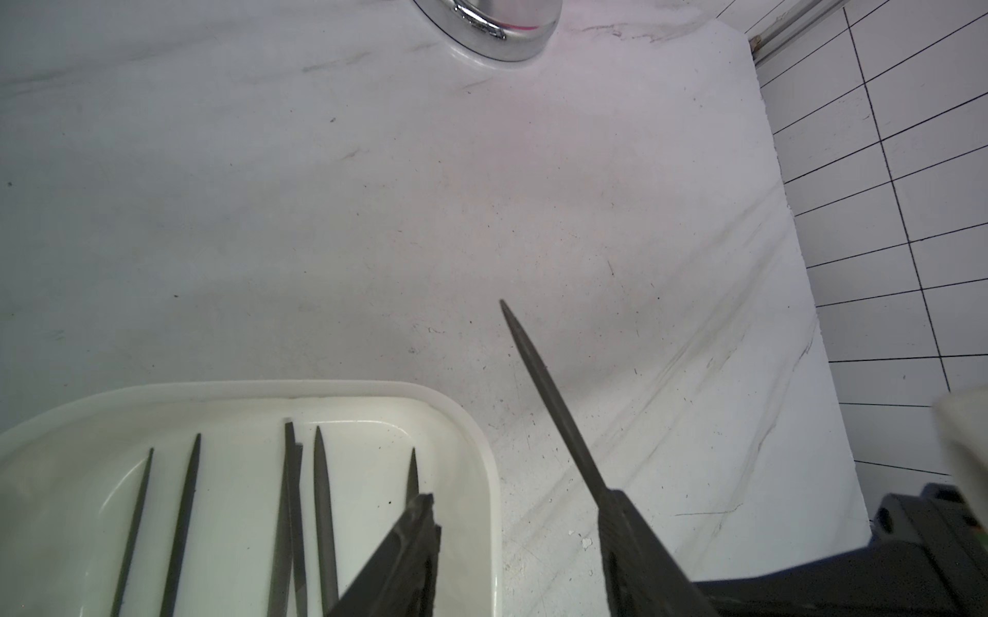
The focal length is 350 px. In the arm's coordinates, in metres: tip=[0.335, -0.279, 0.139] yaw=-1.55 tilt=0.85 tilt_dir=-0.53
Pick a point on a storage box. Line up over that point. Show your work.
Storage box: at (320, 386)
Spot straight below the gripper: (509, 505)
Offset right in the image: about -0.044 m
Offset up in the image: about 0.032 m
Image right, in the arm's axes = (cos(yaw), sin(yaw)) = (cos(-1.55), sin(-1.55)) = (0.021, -1.000)
Image up, in the arm's axes = (-sin(yaw), cos(yaw)) = (1.000, 0.021)
Move = offset right * image right + offset up * image up = -0.044 * (0.021, -1.000) + 0.032 * (1.000, 0.021) = (0.031, 0.045) m
Target = tip + move = (0.335, -0.279) + (0.031, 0.045) = (0.366, -0.234) m
Length of the move = sqrt(0.031^2 + 0.045^2) = 0.055 m
Already lined up (within 0.02 m)? 0.055 >= 0.02, so no
